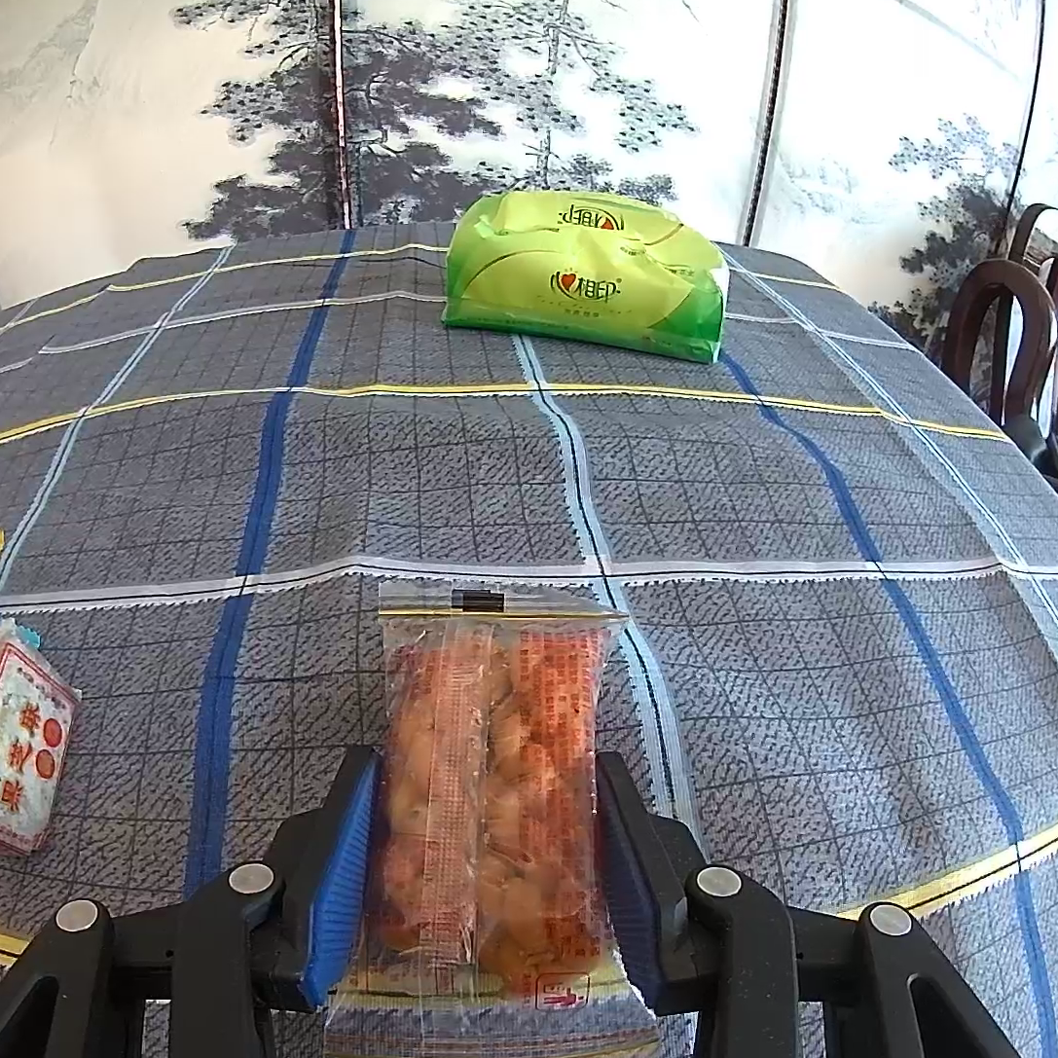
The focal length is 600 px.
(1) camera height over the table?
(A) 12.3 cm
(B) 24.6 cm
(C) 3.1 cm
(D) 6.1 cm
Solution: A
